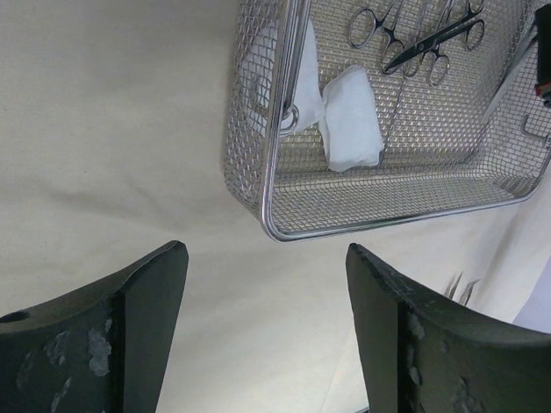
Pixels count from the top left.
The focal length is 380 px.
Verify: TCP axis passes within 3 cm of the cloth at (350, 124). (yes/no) no
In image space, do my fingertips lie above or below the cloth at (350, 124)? below
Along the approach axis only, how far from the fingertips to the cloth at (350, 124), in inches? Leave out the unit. 5.8
